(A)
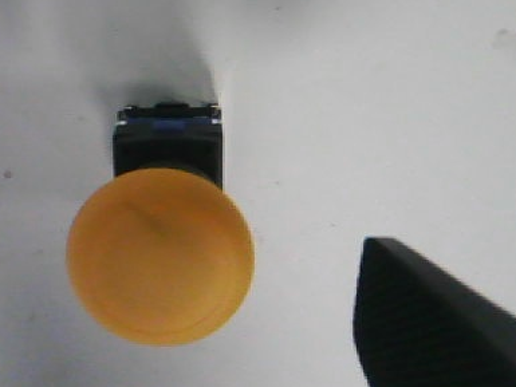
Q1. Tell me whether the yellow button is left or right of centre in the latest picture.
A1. Left

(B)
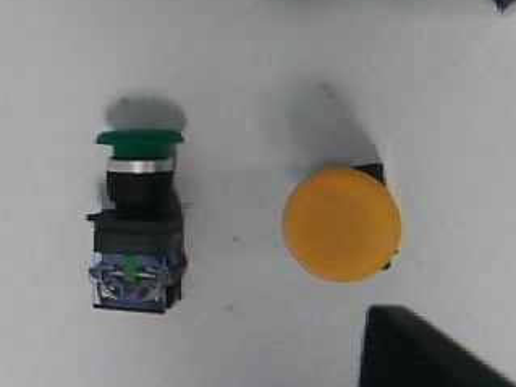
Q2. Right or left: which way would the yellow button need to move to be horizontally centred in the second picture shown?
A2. Left

